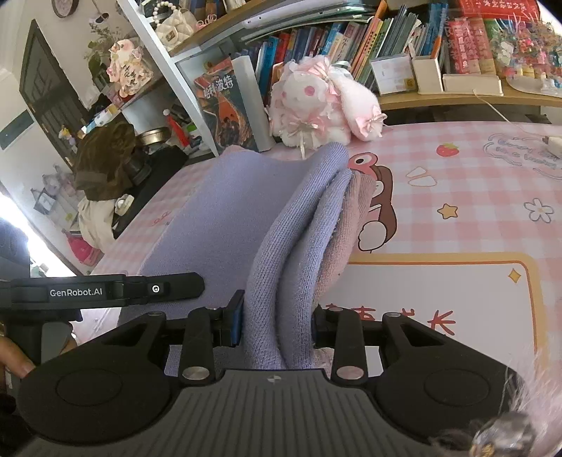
From the look of it, the dark bag located at (105, 158) is 70.6 centimeters from the camera.
The direct distance between the spot at pixel (102, 265) and the spot at pixel (81, 332) works out to 21.9 centimeters.
The camera sees the spot at pixel (165, 203) at a depth of 64.5 centimeters.
The direct distance between the spot at pixel (118, 132) and the dark bag located at (105, 158) works out to 10.3 centimeters.
